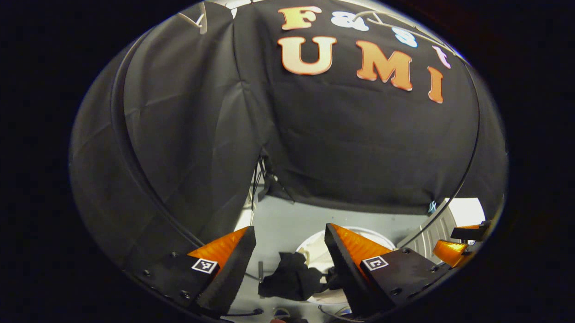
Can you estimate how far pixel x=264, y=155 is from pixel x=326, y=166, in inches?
16.3 inches

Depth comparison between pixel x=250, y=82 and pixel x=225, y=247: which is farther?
pixel x=250, y=82

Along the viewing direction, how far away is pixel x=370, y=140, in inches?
29.9 inches

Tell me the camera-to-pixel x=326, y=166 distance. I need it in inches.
36.7 inches

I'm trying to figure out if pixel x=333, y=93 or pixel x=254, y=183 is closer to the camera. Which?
pixel x=333, y=93

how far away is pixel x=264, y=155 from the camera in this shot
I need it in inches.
37.7 inches

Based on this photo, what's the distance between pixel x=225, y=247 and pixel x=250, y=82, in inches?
36.1 inches

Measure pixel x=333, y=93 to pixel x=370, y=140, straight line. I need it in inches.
14.8 inches

